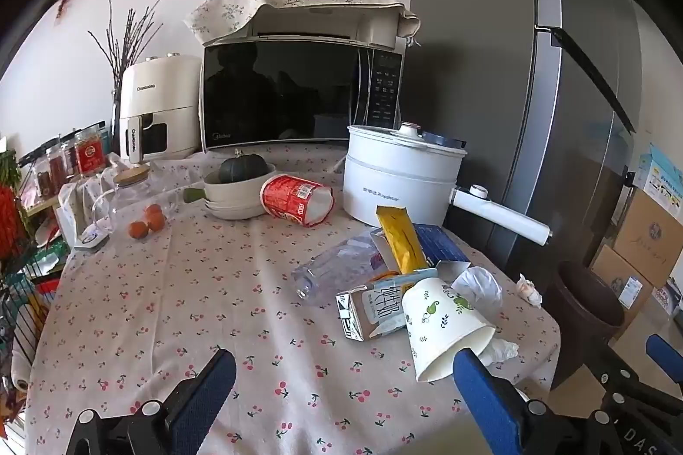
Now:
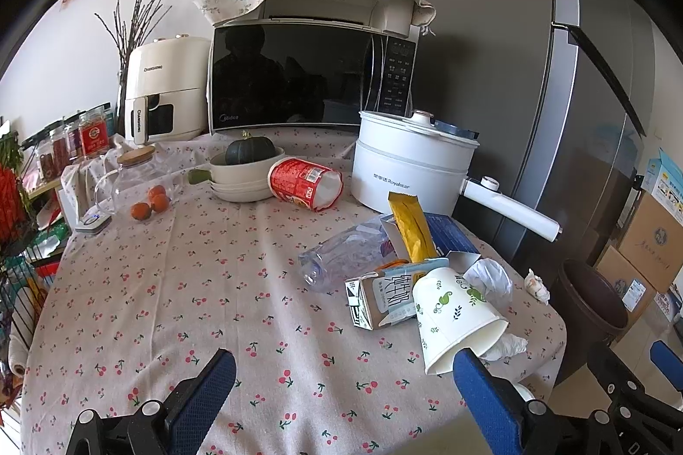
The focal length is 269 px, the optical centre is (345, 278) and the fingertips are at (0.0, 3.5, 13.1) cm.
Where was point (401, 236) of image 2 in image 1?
[390, 248]
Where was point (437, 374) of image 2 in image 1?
[429, 382]
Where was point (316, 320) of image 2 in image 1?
[309, 334]
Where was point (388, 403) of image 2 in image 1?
[381, 411]
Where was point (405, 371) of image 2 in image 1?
[397, 380]
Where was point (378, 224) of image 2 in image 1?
[368, 238]
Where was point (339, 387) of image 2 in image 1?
[332, 397]
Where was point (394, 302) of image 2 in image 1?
[384, 313]
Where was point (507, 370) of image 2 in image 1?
[499, 374]
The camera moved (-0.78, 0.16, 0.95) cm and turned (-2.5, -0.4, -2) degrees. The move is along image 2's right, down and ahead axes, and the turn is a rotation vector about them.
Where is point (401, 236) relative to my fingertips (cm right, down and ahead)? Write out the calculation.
Match in image 1: (390, 248)
Lens distortion: small
Corrected for the turn = (390, 248) rotated by (2.5, 0.4, 2) degrees = (393, 238)
Shift in x = 393 - 401 = -8 px, too small to triangulate
Estimated depth ~ 33.4 cm
Right of the camera ~ 7.1 cm
Down from the camera ~ -5.4 cm
Offset = (right, down, depth) - fingertips = (7.1, -5.4, 33.4) - (0.0, 3.5, 13.1) = (7.1, -8.9, 20.3) cm
If I closed now, would that point be between the fingertips? no
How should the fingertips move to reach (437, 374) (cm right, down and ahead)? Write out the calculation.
Match in image 1: (429, 382)
Lens distortion: too large to triangulate
Estimated depth ~ 23.3 cm
Right of the camera ~ 8.7 cm
Down from the camera ~ 9.2 cm
Offset = (right, down, depth) - fingertips = (8.7, 9.2, 23.3) - (0.0, 3.5, 13.1) = (8.7, 5.7, 10.2) cm
If I closed now, would that point be between the fingertips? no
